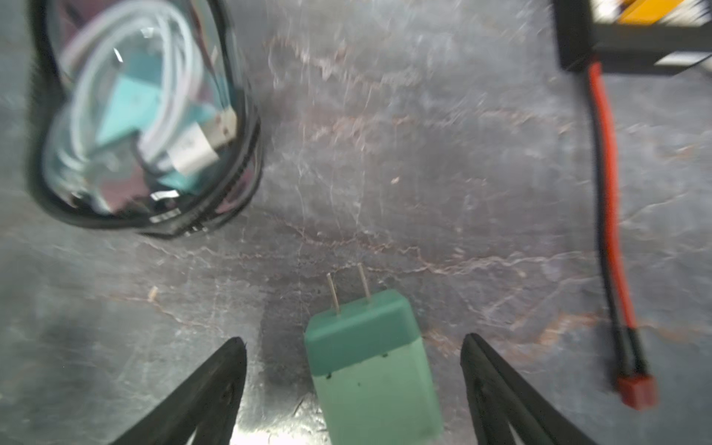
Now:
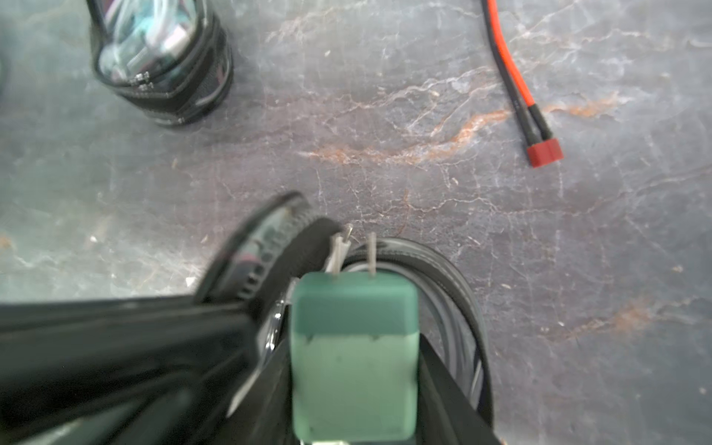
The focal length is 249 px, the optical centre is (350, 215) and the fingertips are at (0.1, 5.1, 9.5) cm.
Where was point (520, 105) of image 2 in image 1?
[620, 324]
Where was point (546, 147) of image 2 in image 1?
[644, 389]
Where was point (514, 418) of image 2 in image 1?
out of view
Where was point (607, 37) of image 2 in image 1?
[702, 250]
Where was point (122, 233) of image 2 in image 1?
[51, 393]
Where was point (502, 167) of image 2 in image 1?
[585, 388]
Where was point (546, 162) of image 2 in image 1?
[641, 404]
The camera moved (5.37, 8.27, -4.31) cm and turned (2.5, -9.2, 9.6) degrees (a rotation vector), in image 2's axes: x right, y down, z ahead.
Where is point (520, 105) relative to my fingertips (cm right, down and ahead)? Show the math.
Match in image 1: (620, 324)
Lens distortion: small
Without the rotation = (620, 324) rotated by (-2.5, 9.2, -9.6) degrees = (755, 302)
Disparity in x = 755 - 520 = 235 px
Pixels from centre = 755 - 350 = 405 px
Depth = (focal length * move right - pixels from centre * move ahead) / disparity = (249 * 5.37 - 405 * (-4.31)) / 235 = (1337.13 - (-1745.55)) / 235 = 3082.68 / 235 = 13.1 cm
Right of the camera ~ 9.0 cm
Down from the camera ~ -5.4 cm
Offset = (right, down, depth) - fingertips = (9.0, -5.4, 13.1) - (0.1, 5.1, 9.5) = (8.9, -10.5, 3.6) cm
Would closing now pinch that exact spot? no
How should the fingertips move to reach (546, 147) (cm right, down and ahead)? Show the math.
Match in image 1: (644, 389)
Lens distortion: small
Without the rotation = (644, 389) rotated by (-2.5, 9.2, -9.6) degrees = (815, 384)
Disparity in x = 815 - 546 = 269 px
Pixels from centre = 815 - 350 = 465 px
Depth = (focal length * move right - pixels from centre * move ahead) / disparity = (249 * 5.37 - 465 * (-4.31)) / 269 = (1337.13 - (-2004.15)) / 269 = 3341.28 / 269 = 12.4 cm
Right of the camera ~ 9.8 cm
Down from the camera ~ -3.2 cm
Offset = (right, down, depth) - fingertips = (9.8, -3.2, 12.4) - (0.1, 5.1, 9.5) = (9.7, -8.3, 2.9) cm
Would closing now pinch that exact spot? no
